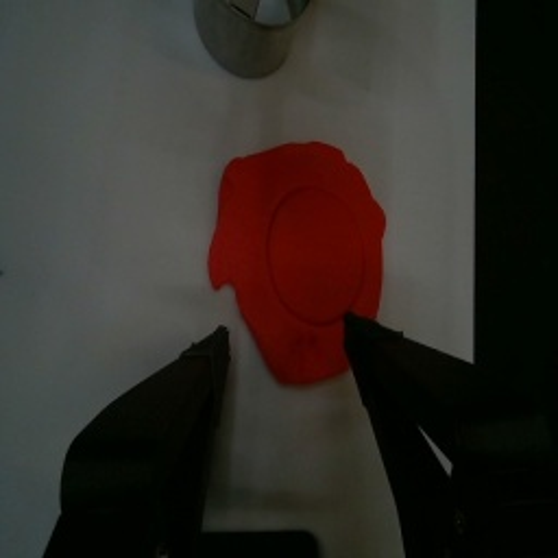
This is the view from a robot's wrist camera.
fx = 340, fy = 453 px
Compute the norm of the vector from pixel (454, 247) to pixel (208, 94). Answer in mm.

~166 millimetres.

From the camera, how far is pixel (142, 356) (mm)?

~157 millimetres.

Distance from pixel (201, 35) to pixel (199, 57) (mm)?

~8 millimetres.

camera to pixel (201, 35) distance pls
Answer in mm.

~170 millimetres.

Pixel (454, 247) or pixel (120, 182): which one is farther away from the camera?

Pixel (454, 247).

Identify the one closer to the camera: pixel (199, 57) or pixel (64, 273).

Pixel (64, 273).

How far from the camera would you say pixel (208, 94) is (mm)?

~174 millimetres.

